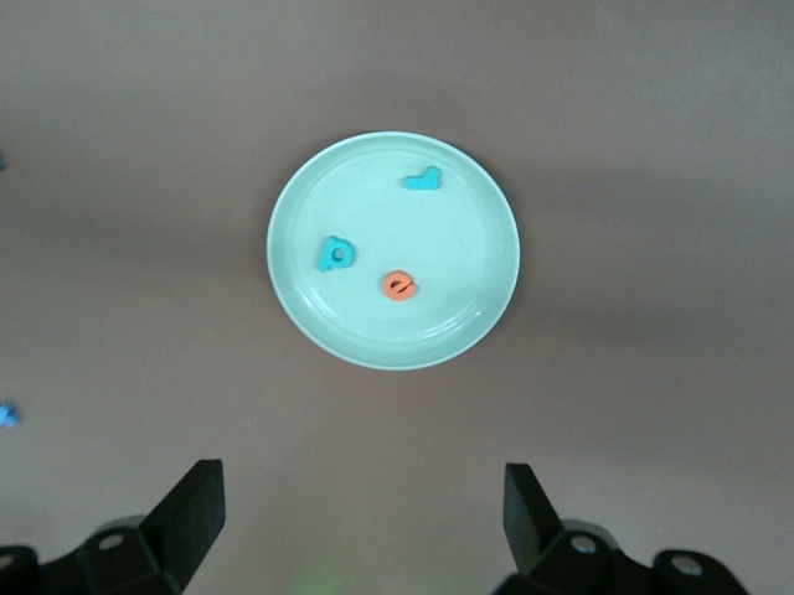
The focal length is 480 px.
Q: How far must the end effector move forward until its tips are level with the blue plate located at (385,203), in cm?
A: 23.0 centimeters
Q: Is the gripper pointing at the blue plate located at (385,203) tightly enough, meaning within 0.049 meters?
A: No
